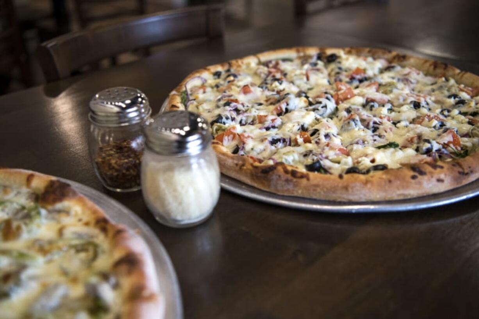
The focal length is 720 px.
hey which is further back, the glass shaker jar at (179, 169) or the point at (327, 62)
Reply in plain English.
Depth comparison of the glass shaker jar at (179, 169) and the point at (327, 62): the farther is the point at (327, 62).

Any idea how far the wooden chair at (127, 38) is from the glass shaker jar at (179, 169)? Reply in plain English.
The straight-line distance between the wooden chair at (127, 38) and the glass shaker jar at (179, 169) is 0.606 m.

What's the range from the camera to the perforated shaker lid at (177, 133)? Reply in plain English.
Looking through the camera, the perforated shaker lid at (177, 133) is about 0.678 m away.

Could you estimate how far the wooden chair at (127, 38) is from the camera? Reply in plain English.
The camera sees the wooden chair at (127, 38) at a depth of 1.238 m.

Measure how far the perforated shaker lid at (177, 133) and the point at (327, 62) are from each other. Reply in plain English.
As the crow flies, the perforated shaker lid at (177, 133) to the point at (327, 62) is 0.510 m.

depth from camera for the point at (137, 67)
Reply in plain English.
Seen from the camera, the point at (137, 67) lies at a depth of 1.174 m.

Measure the point at (137, 67) to the point at (376, 257), straight line. Reply in plain English.
Measured in 3D, the distance from the point at (137, 67) to the point at (376, 257) is 0.616 m.

